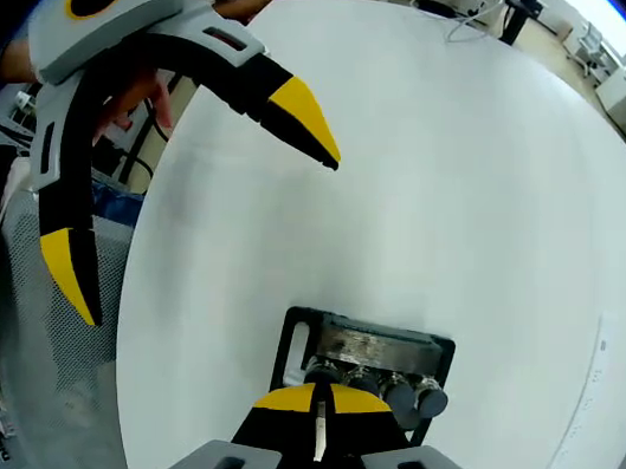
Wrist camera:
Operator: Where along the depth axis is the vise at (380,346), counting from the camera? Report lengths in mm.
Robot: 136 mm
Operator: Report the depth value at point (489,298). Report lengths in mm.
Robot: 173 mm
Operator: Would you say point (476,427) lies more than 75 mm from where the camera is? Answer yes or no.
Robot: yes
Operator: Which is nearest the camera out of point (133,184) and point (494,301)?
Robot: point (494,301)
Operator: What's the camera's distance to point (376,369)? Report lengths in mm.
Robot: 130 mm
Operator: Depth check: is point (385,340) in front of point (336,92) from the camera's point of view? Answer yes or no.
Robot: yes
